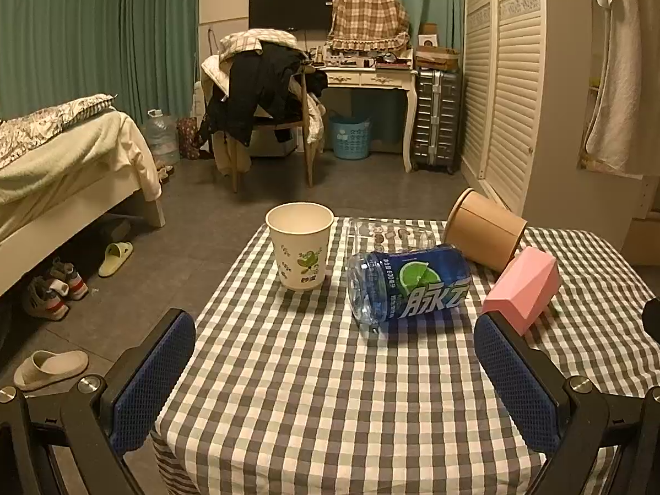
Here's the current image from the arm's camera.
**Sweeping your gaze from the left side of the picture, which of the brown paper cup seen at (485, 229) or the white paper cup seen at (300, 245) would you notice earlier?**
the white paper cup

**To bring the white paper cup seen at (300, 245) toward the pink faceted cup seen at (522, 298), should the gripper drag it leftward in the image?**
no

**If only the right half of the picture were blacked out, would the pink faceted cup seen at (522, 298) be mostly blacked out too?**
yes

